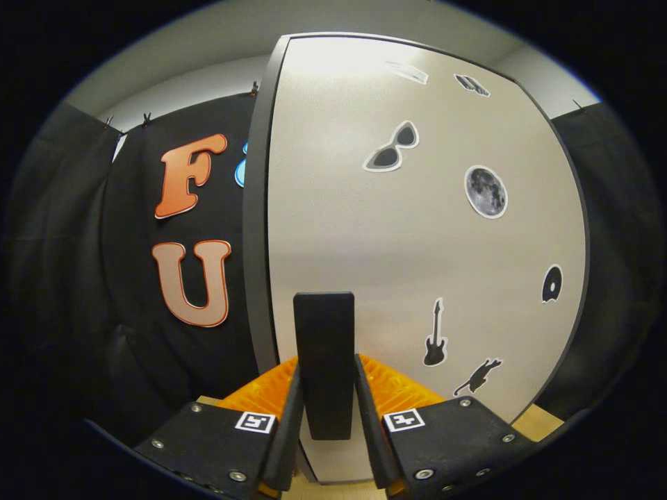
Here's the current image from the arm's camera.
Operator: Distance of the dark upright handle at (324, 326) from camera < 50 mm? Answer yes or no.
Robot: No
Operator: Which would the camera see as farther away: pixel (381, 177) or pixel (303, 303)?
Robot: Pixel (381, 177)
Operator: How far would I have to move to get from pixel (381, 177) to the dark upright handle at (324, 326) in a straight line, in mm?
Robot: Approx. 123 mm
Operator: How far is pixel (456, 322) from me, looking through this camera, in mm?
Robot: Approx. 162 mm
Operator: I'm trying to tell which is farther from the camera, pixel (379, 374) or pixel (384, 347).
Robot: Pixel (384, 347)
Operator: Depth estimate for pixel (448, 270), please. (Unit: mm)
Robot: Approx. 162 mm
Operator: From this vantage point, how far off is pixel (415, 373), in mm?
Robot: Approx. 158 mm
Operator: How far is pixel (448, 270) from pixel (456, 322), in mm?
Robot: Approx. 55 mm
